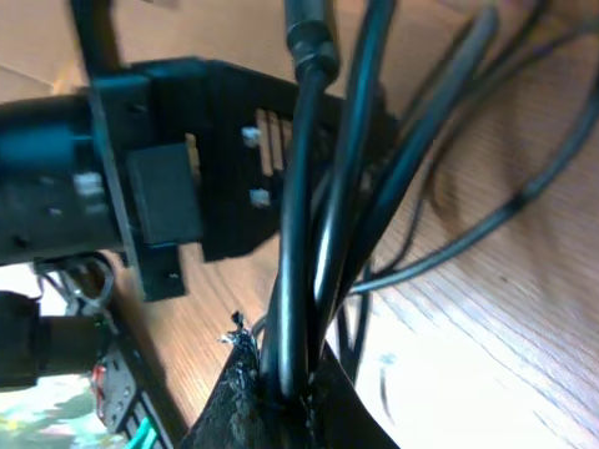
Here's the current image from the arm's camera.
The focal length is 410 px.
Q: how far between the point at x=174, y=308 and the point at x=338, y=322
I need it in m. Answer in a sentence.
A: In the real scene, the point at x=174, y=308 and the point at x=338, y=322 are separated by 0.196m, point to point.
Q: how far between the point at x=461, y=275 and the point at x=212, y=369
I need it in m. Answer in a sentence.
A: In the real scene, the point at x=461, y=275 and the point at x=212, y=369 are separated by 0.228m, point to point.
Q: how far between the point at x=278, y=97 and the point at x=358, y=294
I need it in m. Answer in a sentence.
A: In the real scene, the point at x=278, y=97 and the point at x=358, y=294 are separated by 0.178m, point to point.
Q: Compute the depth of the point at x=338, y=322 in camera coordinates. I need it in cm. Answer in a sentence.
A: From the viewpoint of this photo, the point at x=338, y=322 is 28.4cm away.
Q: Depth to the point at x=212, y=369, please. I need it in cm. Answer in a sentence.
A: From where the picture was taken, the point at x=212, y=369 is about 35.4cm away.
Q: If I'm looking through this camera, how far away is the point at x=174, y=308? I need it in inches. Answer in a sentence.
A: The point at x=174, y=308 lies at roughly 15.9in from the camera.
